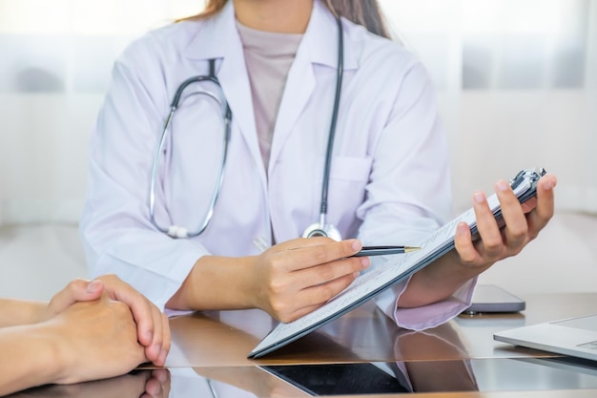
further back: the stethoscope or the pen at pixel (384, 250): stethoscope
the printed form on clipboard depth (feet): 4
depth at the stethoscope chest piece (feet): 5
